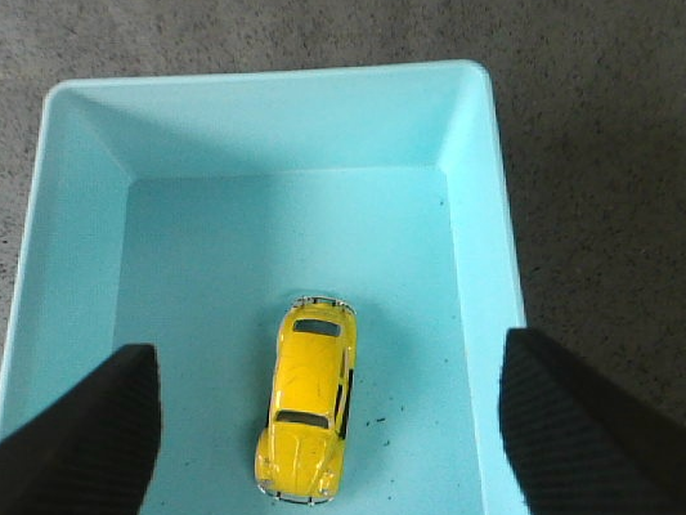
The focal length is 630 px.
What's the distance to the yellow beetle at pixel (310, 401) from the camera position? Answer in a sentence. The depth of the yellow beetle at pixel (310, 401) is 13.6 inches.
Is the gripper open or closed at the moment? The gripper is open, with its two fingers spread wide apart.
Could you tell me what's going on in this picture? A small yellow toy car sits inside a light blue tray, seen from above. The tray rests on a dark, speckled, rough-looking surface. Two dark, blurry gripper fingers reach in from the lower left and lower right.
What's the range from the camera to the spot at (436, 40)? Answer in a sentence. By my estimate, the spot at (436, 40) is 18.8 inches from the camera.
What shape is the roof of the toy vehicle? The roof is rounded, with softly curved edges.
